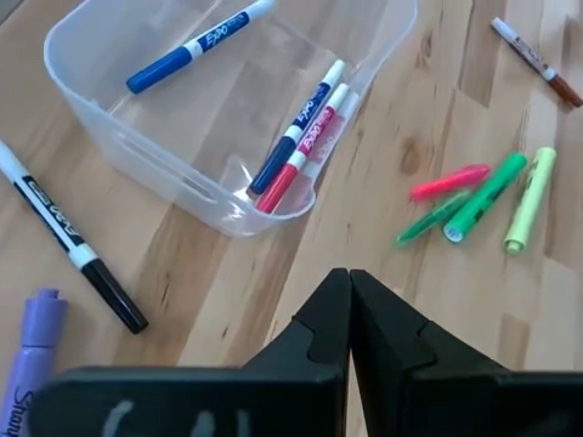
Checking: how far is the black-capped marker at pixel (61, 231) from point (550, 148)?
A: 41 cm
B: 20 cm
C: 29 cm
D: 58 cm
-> A: 41 cm
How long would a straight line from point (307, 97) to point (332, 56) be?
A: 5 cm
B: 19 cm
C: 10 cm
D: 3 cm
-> A: 5 cm
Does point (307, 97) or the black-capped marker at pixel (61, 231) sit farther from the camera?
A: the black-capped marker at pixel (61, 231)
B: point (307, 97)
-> B: point (307, 97)
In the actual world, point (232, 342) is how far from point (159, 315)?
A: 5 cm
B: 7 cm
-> A: 5 cm
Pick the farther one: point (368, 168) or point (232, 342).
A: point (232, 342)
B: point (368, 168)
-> B: point (368, 168)
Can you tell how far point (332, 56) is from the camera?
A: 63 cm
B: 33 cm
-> B: 33 cm
